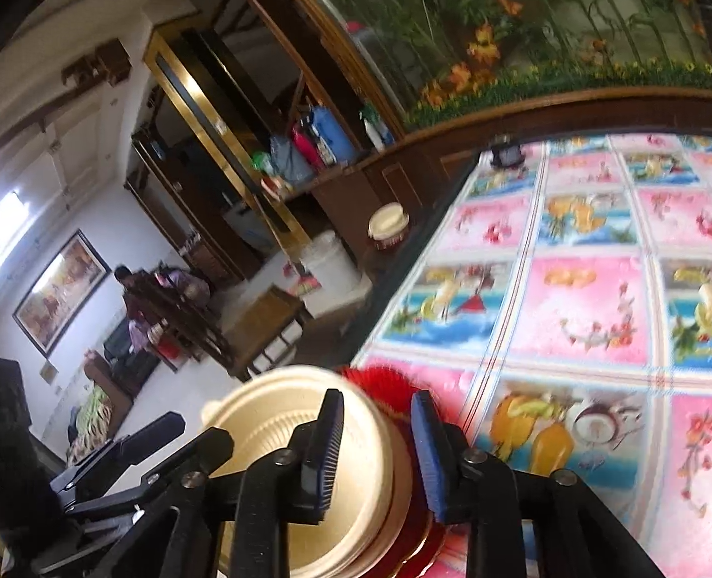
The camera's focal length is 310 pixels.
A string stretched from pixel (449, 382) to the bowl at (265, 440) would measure 155mm.
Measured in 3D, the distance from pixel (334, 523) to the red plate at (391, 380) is 109mm.
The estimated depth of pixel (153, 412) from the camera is 2507mm.
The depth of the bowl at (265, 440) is 206mm.
